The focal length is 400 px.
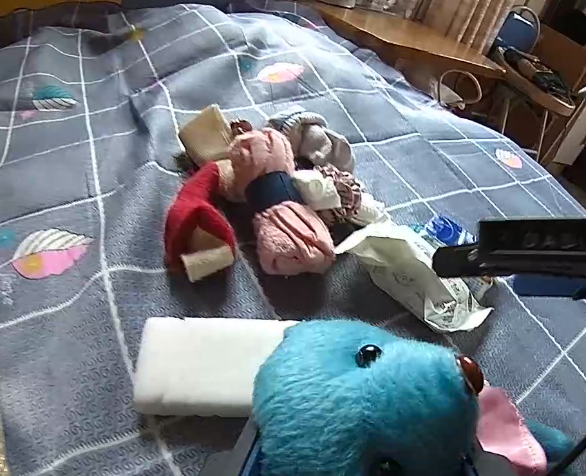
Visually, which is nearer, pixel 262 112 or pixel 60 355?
pixel 60 355

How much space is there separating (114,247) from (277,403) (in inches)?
8.77

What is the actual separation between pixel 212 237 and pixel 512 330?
249mm

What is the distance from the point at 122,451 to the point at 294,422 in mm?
139

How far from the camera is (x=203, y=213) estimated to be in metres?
0.261

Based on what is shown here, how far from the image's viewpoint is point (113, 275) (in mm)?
256

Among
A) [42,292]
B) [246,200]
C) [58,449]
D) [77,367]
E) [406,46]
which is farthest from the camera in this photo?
[406,46]

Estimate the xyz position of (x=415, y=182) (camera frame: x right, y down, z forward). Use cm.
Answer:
(13.3, -6.5, 42.5)

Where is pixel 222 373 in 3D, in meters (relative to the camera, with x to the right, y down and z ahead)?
(-0.039, 0.070, 0.199)

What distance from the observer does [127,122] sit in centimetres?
41.3

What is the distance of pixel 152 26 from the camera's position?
0.596m

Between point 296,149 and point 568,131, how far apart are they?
203.2 centimetres

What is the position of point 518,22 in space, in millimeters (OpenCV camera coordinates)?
(1011, -1114, 1496)

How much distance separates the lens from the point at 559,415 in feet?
0.747

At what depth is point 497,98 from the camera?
1.585m

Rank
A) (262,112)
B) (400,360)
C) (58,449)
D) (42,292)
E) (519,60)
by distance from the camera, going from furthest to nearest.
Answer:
(519,60)
(262,112)
(42,292)
(58,449)
(400,360)

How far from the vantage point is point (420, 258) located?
26.1 centimetres

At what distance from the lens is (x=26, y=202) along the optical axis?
0.959ft

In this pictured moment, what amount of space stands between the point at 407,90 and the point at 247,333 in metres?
0.770

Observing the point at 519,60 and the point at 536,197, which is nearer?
the point at 536,197

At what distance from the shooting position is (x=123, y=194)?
316 millimetres

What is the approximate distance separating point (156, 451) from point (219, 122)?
0.928 ft

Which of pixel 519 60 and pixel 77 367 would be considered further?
pixel 519 60
